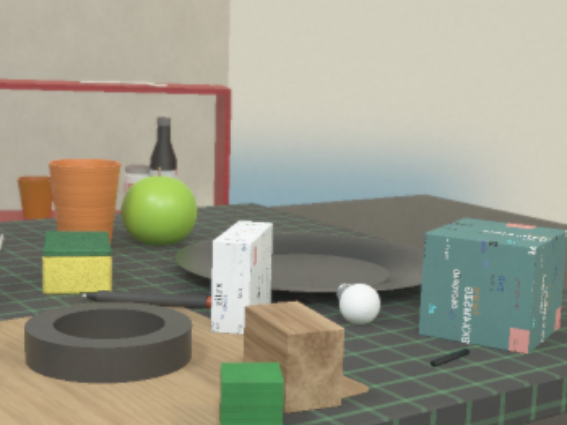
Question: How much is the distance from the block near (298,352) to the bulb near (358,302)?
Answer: About 19.5 cm

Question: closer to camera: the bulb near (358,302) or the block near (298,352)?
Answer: The block

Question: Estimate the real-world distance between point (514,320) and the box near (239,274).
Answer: About 20.6 cm

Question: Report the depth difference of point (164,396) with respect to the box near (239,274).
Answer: About -12.9 cm

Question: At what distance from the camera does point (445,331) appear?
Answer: About 78.2 cm

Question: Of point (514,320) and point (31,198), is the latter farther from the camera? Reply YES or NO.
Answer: YES

